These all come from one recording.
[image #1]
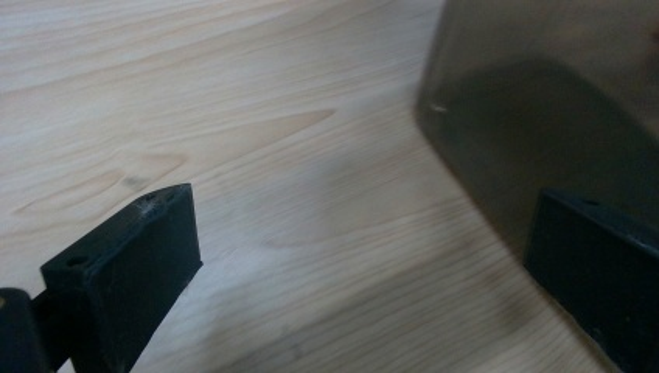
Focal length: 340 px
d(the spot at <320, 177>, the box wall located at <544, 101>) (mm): 139
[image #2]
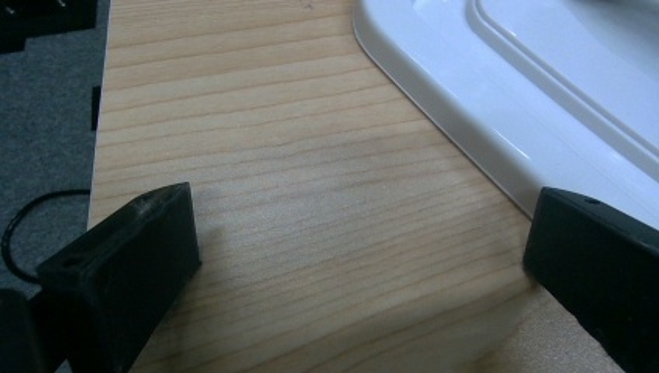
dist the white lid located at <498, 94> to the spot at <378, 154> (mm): 44
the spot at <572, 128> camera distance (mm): 114
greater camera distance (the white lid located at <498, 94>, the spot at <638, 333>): white lid located at <498, 94>
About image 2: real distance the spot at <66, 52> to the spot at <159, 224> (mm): 1286
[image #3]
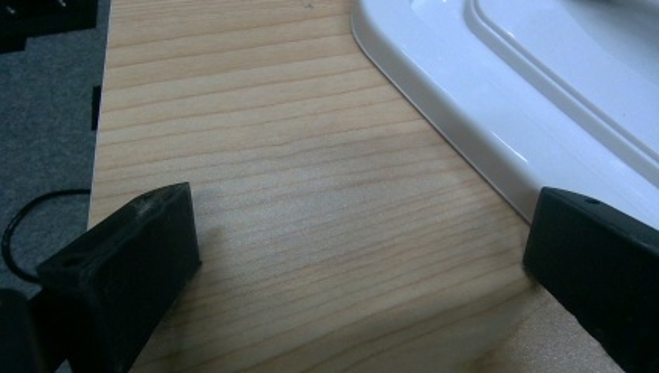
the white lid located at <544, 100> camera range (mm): 118
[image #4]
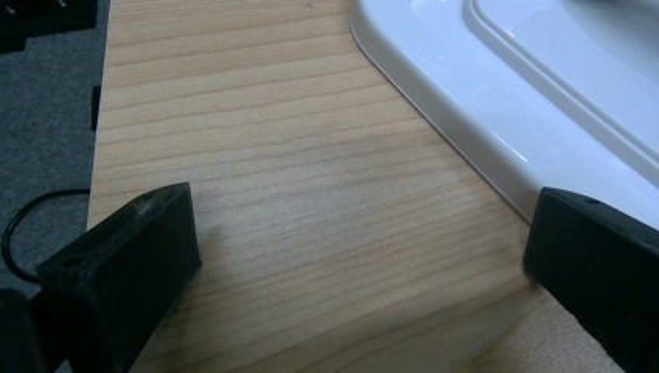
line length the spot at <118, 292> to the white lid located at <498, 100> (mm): 116
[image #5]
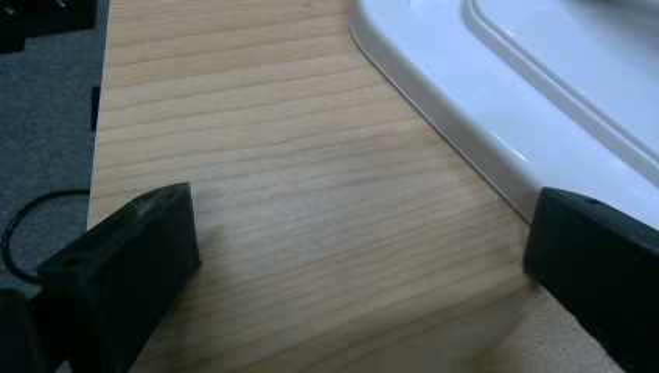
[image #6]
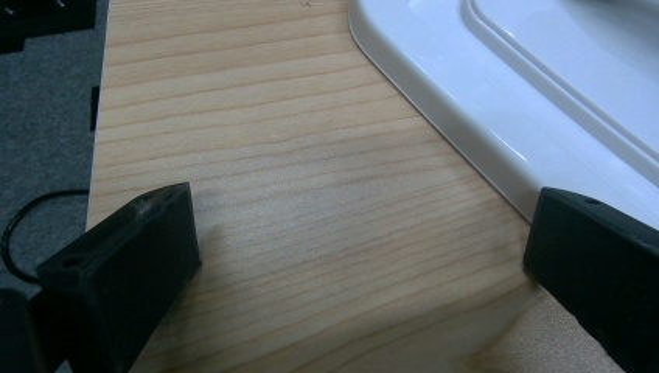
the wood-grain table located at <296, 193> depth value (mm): 109
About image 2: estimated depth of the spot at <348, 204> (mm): 108
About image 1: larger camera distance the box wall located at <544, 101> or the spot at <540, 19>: spot at <540, 19>
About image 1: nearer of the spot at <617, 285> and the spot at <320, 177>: spot at <617, 285>
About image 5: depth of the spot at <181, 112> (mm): 122
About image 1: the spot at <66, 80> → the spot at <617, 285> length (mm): 218
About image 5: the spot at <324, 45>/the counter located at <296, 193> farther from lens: spot at <324, 45>
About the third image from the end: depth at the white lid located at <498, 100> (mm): 110
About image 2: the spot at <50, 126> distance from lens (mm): 905
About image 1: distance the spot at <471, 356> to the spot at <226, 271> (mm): 93
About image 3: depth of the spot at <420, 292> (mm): 96
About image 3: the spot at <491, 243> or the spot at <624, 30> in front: spot at <491, 243>
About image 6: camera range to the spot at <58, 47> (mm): 1025
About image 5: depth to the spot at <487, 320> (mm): 93
